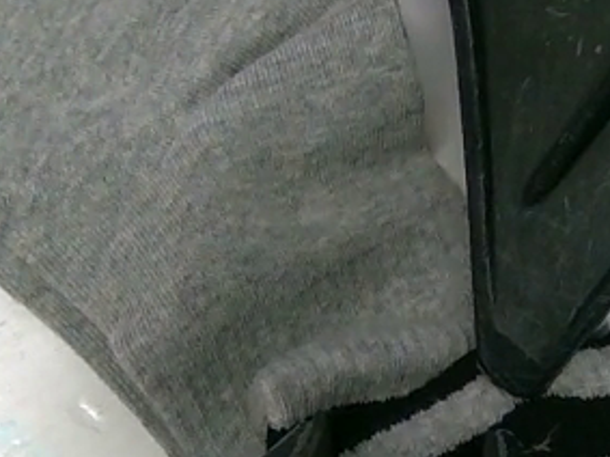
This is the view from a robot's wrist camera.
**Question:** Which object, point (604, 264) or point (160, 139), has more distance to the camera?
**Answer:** Depth comparison of point (604, 264) and point (160, 139): the farther is point (160, 139).

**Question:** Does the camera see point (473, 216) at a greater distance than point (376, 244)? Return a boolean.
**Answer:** false

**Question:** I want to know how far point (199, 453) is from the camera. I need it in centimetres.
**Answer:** The depth of point (199, 453) is 16.0 centimeters.

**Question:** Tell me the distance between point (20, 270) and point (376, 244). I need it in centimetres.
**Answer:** The segment joining point (20, 270) and point (376, 244) has a length of 7.0 centimeters.

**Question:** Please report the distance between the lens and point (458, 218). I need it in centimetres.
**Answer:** The depth at point (458, 218) is 18.7 centimeters.

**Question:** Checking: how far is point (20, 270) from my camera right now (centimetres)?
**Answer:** The image puts point (20, 270) at a depth of 17.3 centimeters.

